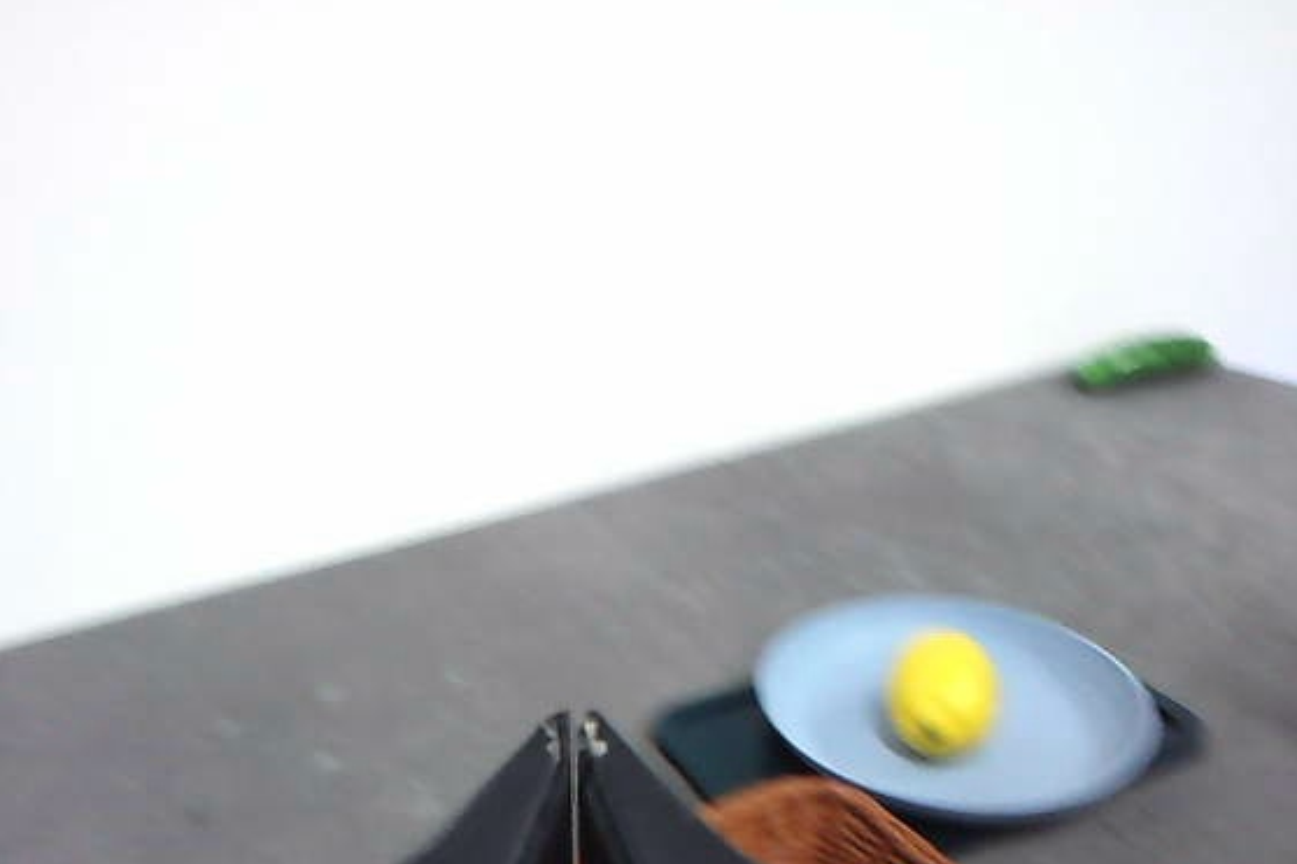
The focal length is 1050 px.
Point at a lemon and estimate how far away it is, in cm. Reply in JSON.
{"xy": [941, 685], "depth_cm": 55.5}
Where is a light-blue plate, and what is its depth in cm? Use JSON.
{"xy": [1076, 737], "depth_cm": 57.3}
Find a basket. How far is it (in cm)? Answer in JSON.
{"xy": [818, 834], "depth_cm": 46.8}
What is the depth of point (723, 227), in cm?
87.4
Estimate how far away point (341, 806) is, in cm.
57.3
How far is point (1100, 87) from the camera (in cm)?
98.1
